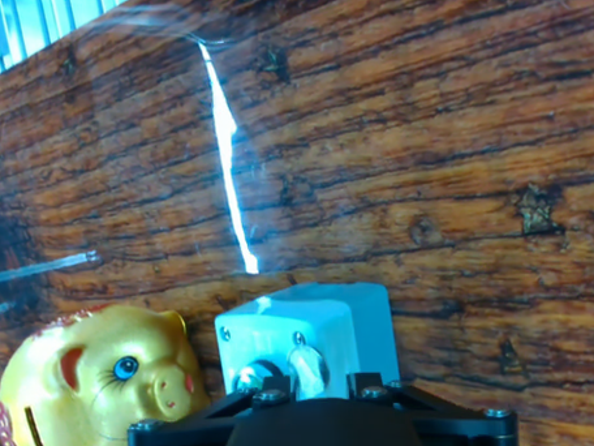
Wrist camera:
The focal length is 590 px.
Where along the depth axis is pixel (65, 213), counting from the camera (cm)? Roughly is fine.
That's 54 cm.

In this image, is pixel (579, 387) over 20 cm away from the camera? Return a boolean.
True

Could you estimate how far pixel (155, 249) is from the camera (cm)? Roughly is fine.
The depth is 46 cm.

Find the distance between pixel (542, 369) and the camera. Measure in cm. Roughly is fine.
29 cm from the camera.

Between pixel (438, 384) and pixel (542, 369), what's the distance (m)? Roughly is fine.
Roughly 0.06 m.

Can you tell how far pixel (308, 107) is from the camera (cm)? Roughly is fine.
It's 35 cm away.

